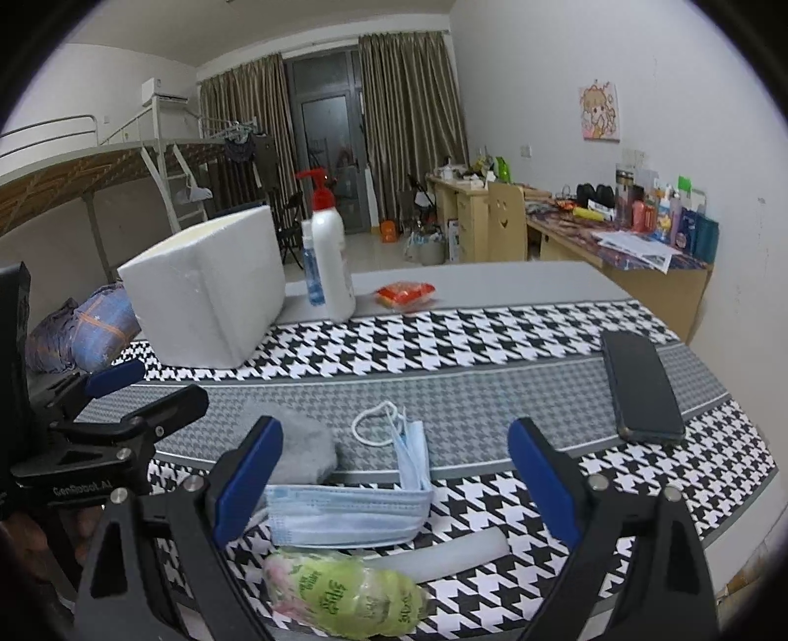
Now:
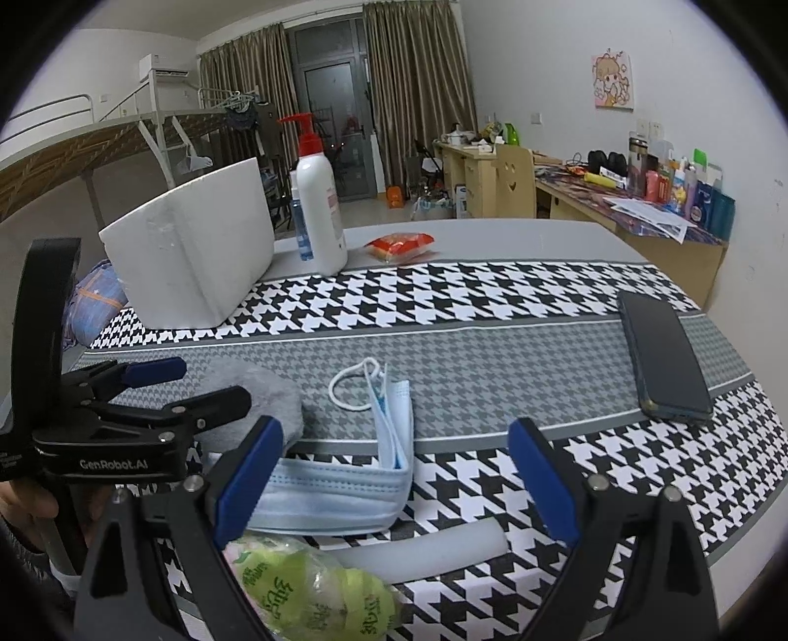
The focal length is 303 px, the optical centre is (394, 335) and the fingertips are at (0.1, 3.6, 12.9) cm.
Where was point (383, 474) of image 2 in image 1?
[406, 494]
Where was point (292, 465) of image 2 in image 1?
[328, 490]
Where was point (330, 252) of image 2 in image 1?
[341, 302]
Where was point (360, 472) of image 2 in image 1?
[387, 493]
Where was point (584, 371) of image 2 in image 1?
[569, 405]
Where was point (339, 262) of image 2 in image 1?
[349, 310]
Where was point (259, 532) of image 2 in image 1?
[304, 548]
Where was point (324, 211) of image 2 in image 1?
[337, 263]
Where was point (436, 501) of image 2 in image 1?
[449, 516]
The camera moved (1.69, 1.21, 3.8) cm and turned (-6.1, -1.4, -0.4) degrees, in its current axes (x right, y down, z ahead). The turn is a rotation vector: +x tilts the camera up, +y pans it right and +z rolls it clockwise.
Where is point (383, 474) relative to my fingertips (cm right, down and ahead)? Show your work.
Same point in image 1: (406, 494)
Lens distortion: too large to triangulate
Depth by eye: about 11.3 cm
Right of the camera: about -0.5 cm
Down from the camera: about 5.6 cm
Offset = (right, down, depth) - fingertips = (-0.5, 5.6, 11.3) - (0.1, 3.6, 12.9) = (-0.6, 2.0, -1.6) cm
Between the fingers? maybe
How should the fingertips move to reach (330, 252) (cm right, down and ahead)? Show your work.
Same point in image 1: (341, 302)
Lens distortion: too large to triangulate
Depth by eye: about 33.6 cm
Right of the camera: about -7.5 cm
Down from the camera: about -9.6 cm
Offset = (right, down, depth) - fingertips = (-7.5, -9.6, 33.6) - (0.1, 3.6, 12.9) = (-7.6, -13.2, 20.7) cm
Between the fingers? no
